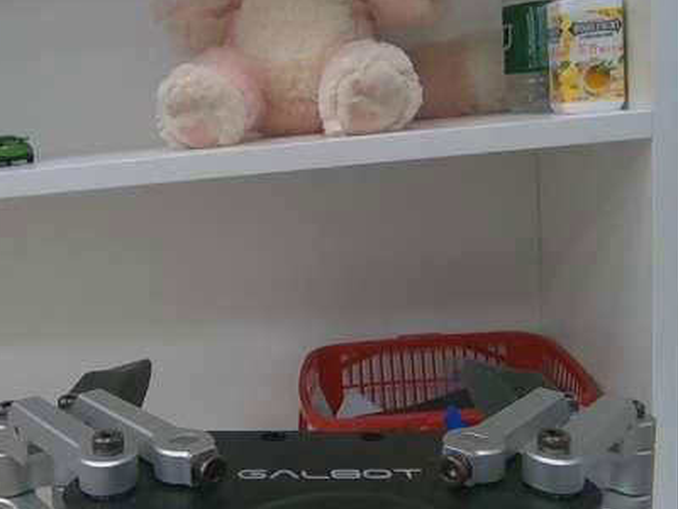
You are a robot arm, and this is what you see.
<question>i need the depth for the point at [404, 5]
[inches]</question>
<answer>20.6 in</answer>
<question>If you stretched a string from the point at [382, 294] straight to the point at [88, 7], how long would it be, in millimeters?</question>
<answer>420 mm</answer>
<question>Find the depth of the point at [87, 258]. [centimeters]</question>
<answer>69.5 cm</answer>
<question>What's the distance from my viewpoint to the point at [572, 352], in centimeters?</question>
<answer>64.4 cm</answer>
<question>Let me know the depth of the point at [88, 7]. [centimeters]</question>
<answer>63.6 cm</answer>
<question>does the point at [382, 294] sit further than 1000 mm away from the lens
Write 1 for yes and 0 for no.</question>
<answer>0</answer>
